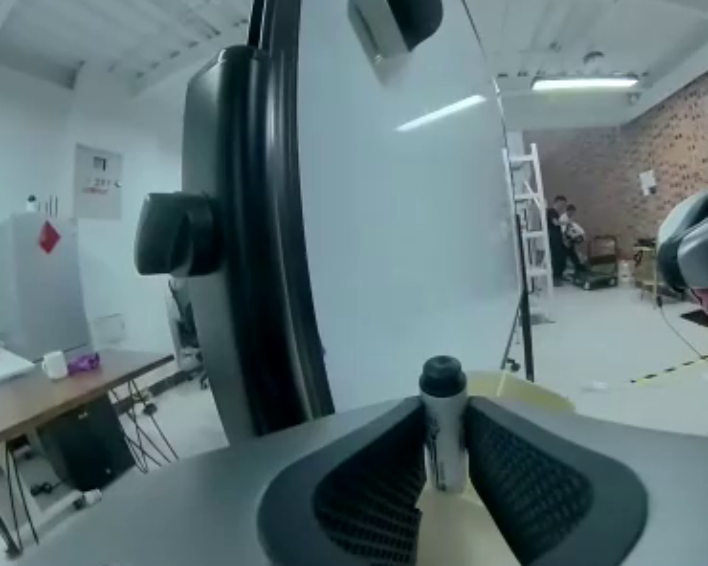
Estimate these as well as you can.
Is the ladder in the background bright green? No, the ladder is white.
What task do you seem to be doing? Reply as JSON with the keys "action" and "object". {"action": "gripping", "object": "marker"}
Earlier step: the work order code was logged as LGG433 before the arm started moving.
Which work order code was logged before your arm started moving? The work order code logged was LGG433.
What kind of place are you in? An indoor workshop or lab
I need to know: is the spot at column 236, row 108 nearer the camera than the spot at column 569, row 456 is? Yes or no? No.
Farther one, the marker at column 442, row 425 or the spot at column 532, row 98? Looks like the spot at column 532, row 98.
